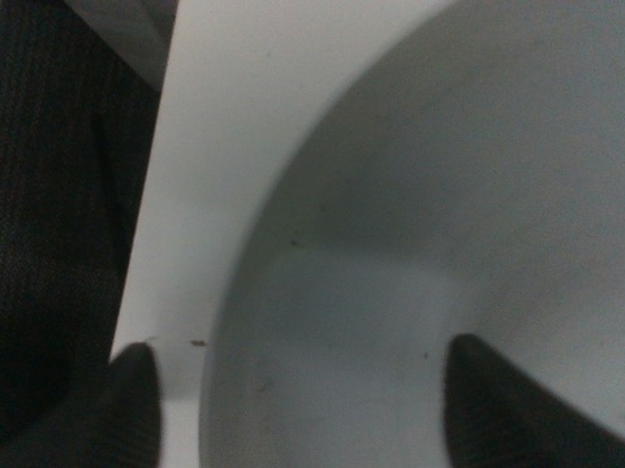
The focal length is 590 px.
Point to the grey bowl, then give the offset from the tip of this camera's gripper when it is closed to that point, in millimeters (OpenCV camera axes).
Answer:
[451, 235], offset (35, -29, 26)

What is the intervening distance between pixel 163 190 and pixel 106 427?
0.205 ft

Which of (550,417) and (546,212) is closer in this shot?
(550,417)

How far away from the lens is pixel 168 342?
0.451 feet

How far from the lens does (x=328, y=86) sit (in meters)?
0.139

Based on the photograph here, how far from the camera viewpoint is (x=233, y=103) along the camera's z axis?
0.447 ft

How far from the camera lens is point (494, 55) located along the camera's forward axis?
14.3cm

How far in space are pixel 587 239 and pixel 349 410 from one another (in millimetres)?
72

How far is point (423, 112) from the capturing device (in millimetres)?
142

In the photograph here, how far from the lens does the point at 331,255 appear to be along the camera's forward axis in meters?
0.142

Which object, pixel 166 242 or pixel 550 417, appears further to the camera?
pixel 166 242

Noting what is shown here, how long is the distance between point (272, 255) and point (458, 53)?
0.065m

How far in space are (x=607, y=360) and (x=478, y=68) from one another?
80 mm

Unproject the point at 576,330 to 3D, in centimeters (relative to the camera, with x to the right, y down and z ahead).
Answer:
(6.5, 2.4, 15.0)

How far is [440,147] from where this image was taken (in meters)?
0.143

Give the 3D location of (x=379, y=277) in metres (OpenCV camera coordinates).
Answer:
(0.016, 0.011, 0.143)

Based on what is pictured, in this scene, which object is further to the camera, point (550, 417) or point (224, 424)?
point (224, 424)

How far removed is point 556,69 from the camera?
146 mm
